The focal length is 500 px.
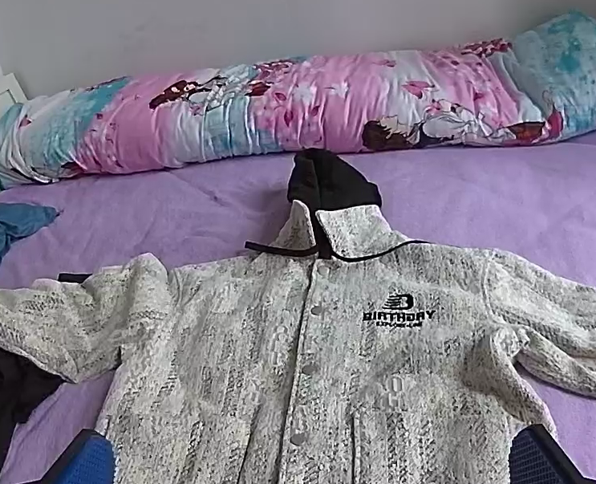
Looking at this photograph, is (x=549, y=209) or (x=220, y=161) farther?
(x=220, y=161)

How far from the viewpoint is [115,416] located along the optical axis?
55.6 centimetres

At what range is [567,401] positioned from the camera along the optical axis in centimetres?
49.2

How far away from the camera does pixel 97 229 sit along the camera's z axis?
1108 millimetres

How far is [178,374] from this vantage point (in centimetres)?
64.0

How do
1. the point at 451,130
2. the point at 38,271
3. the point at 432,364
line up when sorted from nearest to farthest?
the point at 432,364 < the point at 38,271 < the point at 451,130

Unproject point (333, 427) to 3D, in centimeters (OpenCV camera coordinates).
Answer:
(3.9, 20.7, 52.6)

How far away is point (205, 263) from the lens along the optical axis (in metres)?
0.870

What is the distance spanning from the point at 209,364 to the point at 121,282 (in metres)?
0.244

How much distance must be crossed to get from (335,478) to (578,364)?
32.0cm

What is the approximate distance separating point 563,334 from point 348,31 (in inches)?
46.63

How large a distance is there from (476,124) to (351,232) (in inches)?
20.77

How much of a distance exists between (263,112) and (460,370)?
872 millimetres

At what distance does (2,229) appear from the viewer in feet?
3.668

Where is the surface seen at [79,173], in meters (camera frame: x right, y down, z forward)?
(-0.667, -0.221, 1.408)

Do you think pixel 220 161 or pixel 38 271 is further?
pixel 220 161

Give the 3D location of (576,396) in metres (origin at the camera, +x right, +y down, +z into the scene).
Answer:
(0.328, 0.175, 0.495)

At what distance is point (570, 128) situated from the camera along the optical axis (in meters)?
1.091

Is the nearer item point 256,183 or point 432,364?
point 432,364

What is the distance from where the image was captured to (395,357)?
595mm

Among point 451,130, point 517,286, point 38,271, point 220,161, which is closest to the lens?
point 517,286

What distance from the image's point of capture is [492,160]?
1.090 metres

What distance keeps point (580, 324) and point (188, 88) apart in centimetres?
115.6
